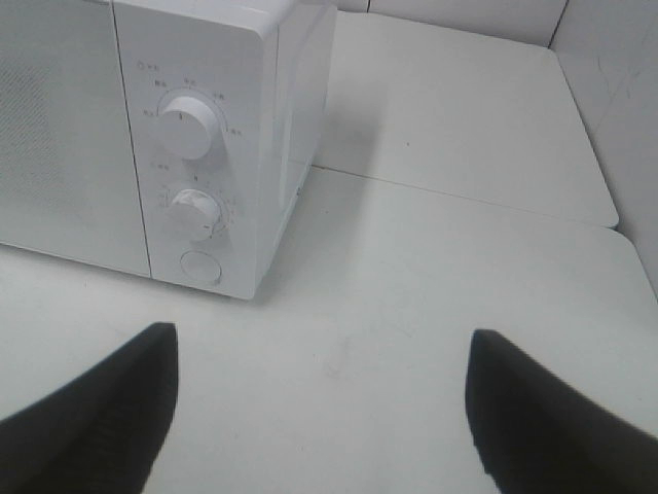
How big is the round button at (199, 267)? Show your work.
Physical size ≈ 3.4 cm
Edges: (179, 263), (220, 271)
Size in pixels = √((220 - 179)² + (271 - 263)²) = 42 px
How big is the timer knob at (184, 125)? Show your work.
Physical size ≈ 3.6 cm
Edges: (161, 112), (213, 142)
Size in pixels = √((213 - 161)² + (142 - 112)²) = 60 px
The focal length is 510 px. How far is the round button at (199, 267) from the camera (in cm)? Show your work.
Depth = focal length · physical size / size in pixels = 510 · 3.4 / 42 = 41.3 cm
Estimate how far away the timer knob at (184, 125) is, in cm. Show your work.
Depth = focal length · physical size / size in pixels = 510 · 3.6 / 60 = 30.6 cm
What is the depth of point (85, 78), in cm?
33.1
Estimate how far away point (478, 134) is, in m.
0.697
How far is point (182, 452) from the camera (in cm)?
35.4
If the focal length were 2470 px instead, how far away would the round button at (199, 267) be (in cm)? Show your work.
Depth = focal length · physical size / size in pixels = 2470 · 3.4 / 42 = 200.0 cm
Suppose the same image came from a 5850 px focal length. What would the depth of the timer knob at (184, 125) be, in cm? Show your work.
Depth = focal length · physical size / size in pixels = 5850 · 3.6 / 60 = 351.0 cm
